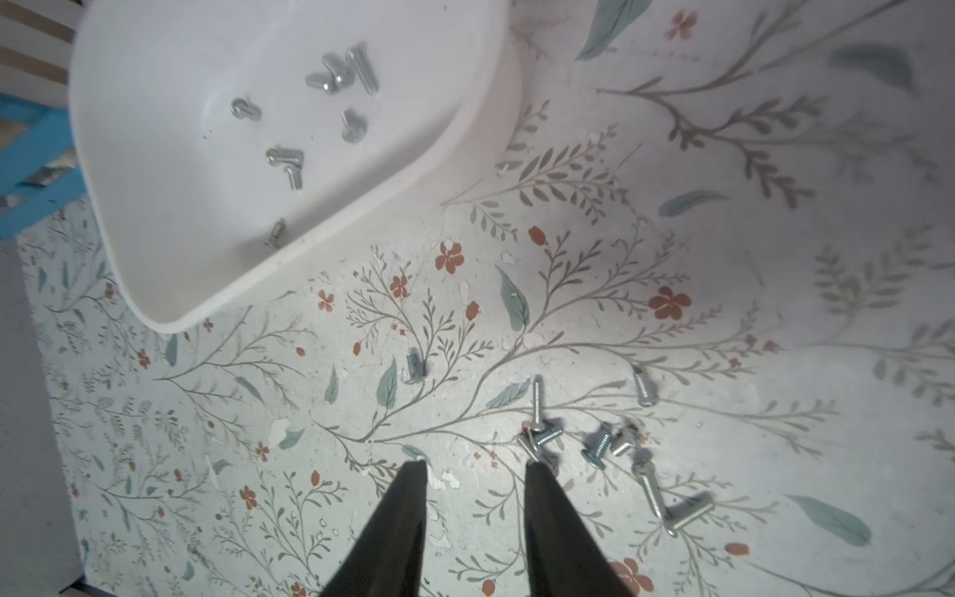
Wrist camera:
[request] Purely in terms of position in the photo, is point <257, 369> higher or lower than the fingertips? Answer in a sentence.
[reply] Point <257, 369> is higher in the photo.
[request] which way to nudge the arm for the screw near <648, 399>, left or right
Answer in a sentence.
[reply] The lateral correction needed for the screw near <648, 399> is to the right.
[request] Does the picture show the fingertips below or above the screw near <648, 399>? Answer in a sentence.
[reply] The fingertips appear below the screw near <648, 399> in the picture.
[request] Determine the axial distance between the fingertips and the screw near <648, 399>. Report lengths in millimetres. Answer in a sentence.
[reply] Measured along the approach axis, the fingertips are short of the screw near <648, 399> by 48 millimetres.
